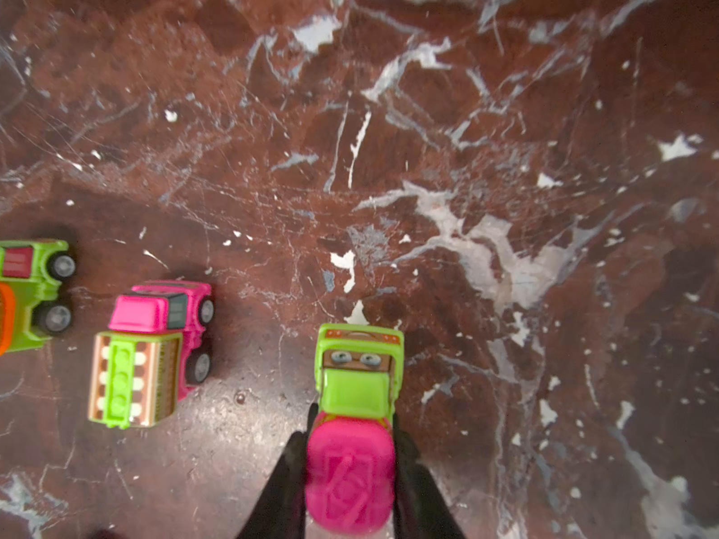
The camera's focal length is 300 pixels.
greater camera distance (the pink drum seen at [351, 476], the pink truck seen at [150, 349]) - the pink truck
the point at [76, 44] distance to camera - 14.9 centimeters
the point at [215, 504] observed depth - 13.0 centimeters
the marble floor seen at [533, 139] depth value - 13.2 centimeters
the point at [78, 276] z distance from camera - 14.2 centimeters
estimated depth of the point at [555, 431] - 12.4 centimeters
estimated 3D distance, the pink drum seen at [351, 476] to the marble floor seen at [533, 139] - 13.7 centimeters
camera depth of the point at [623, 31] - 13.2 centimeters
